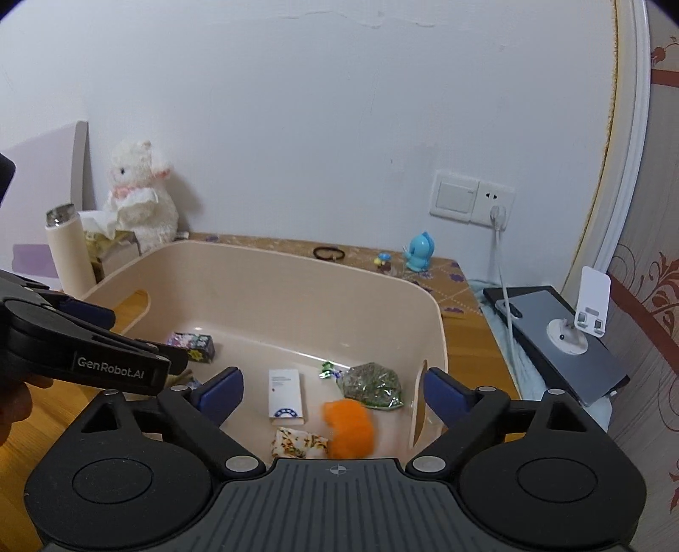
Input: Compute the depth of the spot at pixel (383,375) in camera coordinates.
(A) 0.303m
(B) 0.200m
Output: (A) 0.303m
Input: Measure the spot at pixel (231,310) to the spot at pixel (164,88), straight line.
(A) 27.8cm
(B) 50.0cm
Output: (B) 50.0cm
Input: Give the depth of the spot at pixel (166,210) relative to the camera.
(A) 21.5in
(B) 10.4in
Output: (A) 21.5in
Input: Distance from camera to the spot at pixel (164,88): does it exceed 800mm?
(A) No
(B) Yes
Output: (A) No
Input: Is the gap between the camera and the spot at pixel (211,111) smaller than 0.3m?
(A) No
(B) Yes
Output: (A) No
